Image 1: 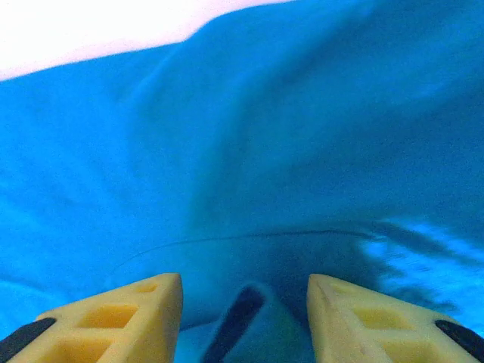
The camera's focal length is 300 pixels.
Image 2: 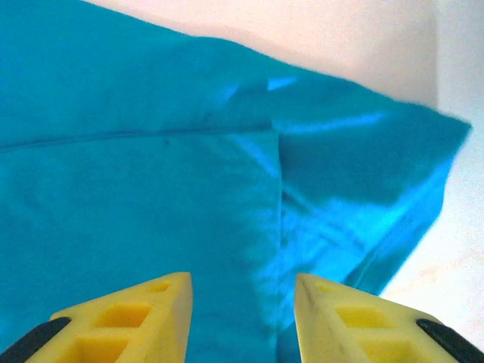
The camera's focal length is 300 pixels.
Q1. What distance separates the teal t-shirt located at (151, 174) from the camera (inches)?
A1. 6.0 inches

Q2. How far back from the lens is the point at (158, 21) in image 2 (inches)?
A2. 5.7 inches

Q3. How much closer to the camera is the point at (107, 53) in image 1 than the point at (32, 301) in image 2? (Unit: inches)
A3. 1.7 inches

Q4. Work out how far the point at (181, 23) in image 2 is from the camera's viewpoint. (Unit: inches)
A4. 5.8 inches

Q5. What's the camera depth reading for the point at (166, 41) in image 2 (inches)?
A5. 5.7 inches

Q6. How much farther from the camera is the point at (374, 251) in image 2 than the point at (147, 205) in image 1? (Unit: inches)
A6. 1.5 inches

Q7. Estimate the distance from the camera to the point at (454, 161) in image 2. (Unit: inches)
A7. 6.4 inches

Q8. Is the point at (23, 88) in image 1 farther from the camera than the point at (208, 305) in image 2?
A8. Nope

